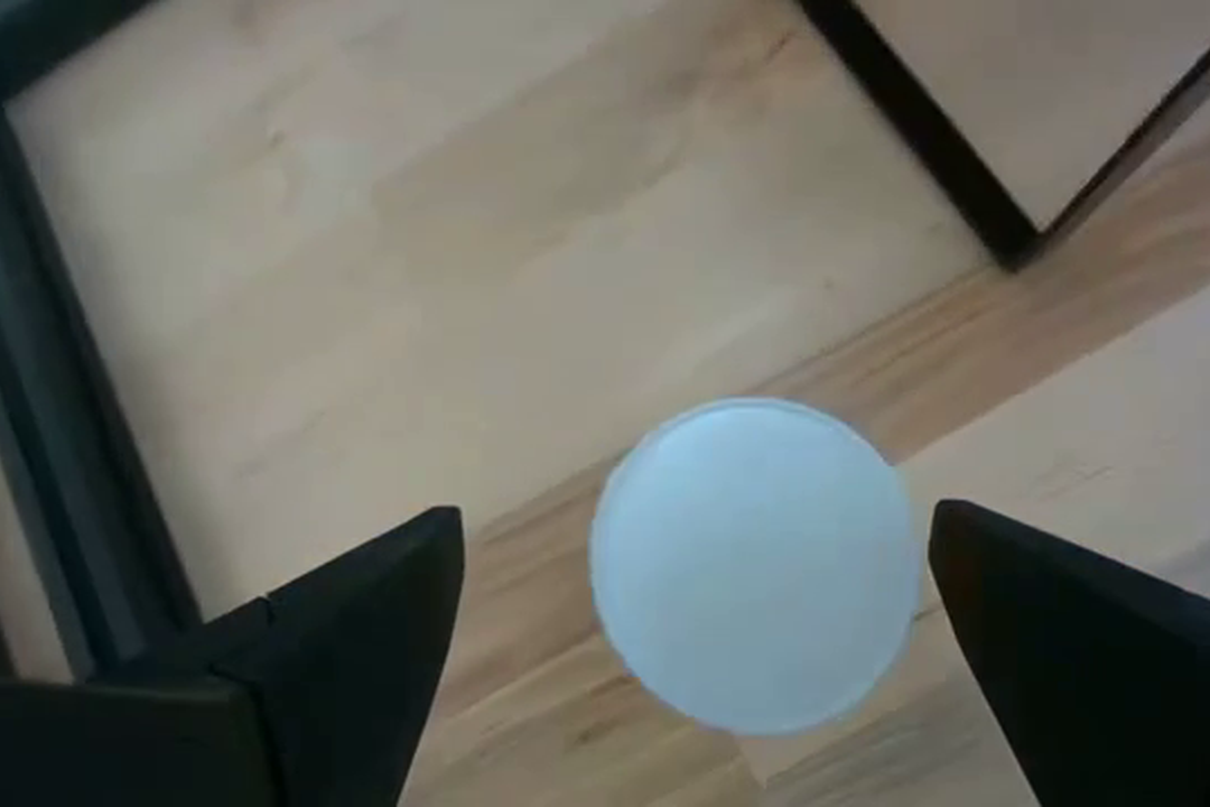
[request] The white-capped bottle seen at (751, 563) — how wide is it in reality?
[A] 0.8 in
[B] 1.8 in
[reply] [B]
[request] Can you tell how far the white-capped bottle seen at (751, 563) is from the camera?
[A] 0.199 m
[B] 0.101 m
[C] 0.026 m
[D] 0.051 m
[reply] [B]
